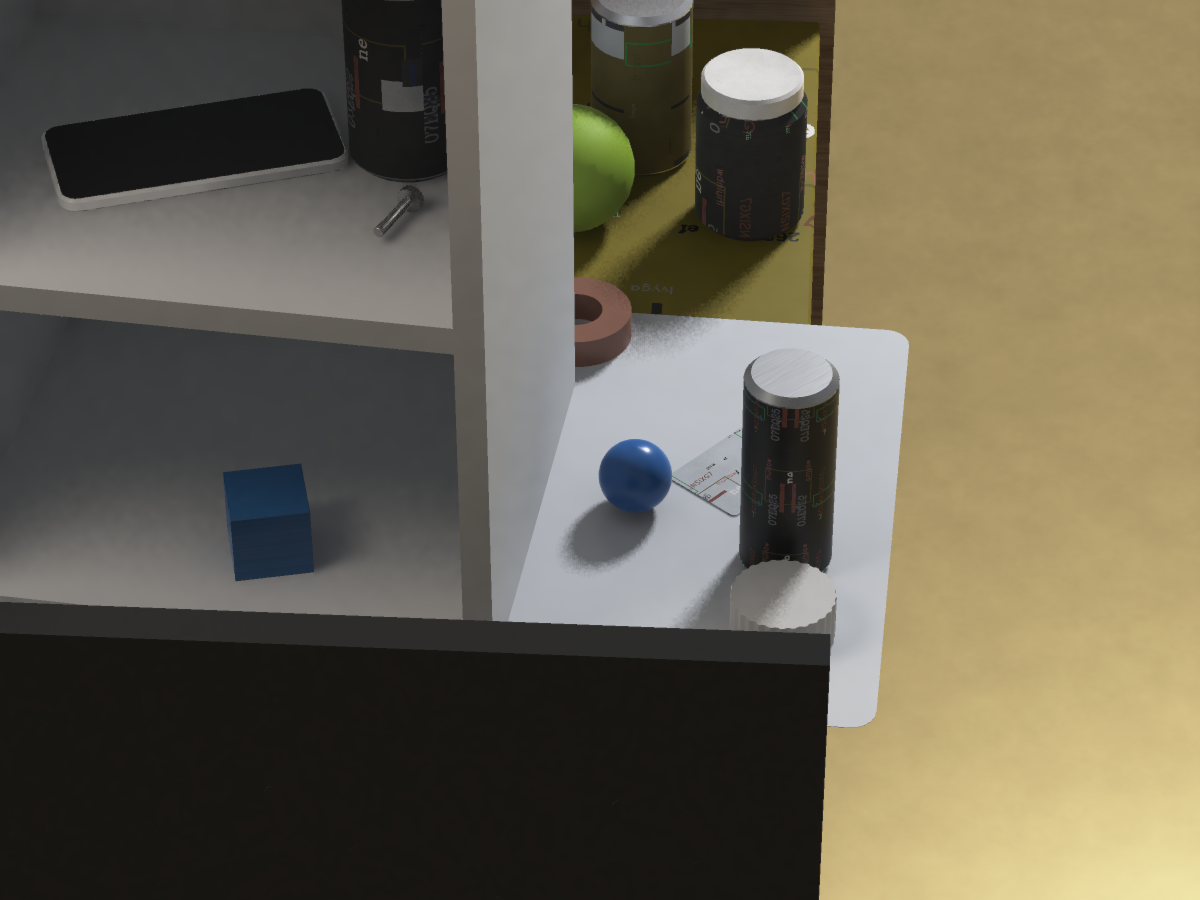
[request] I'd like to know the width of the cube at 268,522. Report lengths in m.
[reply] 0.05 m
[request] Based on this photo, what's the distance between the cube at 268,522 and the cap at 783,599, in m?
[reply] 0.29 m
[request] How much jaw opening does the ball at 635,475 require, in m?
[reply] 0.04 m
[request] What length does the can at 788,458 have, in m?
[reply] 0.12 m
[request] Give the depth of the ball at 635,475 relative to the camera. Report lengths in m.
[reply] 2.14 m
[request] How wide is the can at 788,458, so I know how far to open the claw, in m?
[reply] 0.05 m
